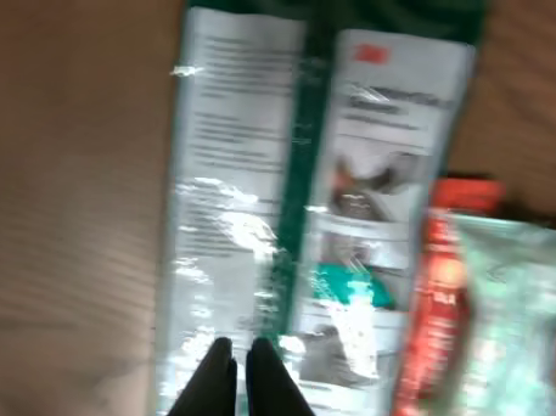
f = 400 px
Prompt: In the camera image, which side of the gripper is the teal packet located at [540, 269] on: left or right? Return JSON.
Response: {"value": "right"}

Prompt: On the screen, to get to the teal packet located at [540, 269], which vertical direction does the red packet located at [461, 195] need to take? Return JSON.
Response: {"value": "down"}

Prompt: Can you tell if your hand is to the right of the red packet located at [461, 195]? Return JSON.
Response: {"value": false}

Prompt: Can you tell me whether moving the gripper 190 millimeters forward would bring its fingertips beyond the red packet located at [461, 195]? Return JSON.
Response: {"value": true}

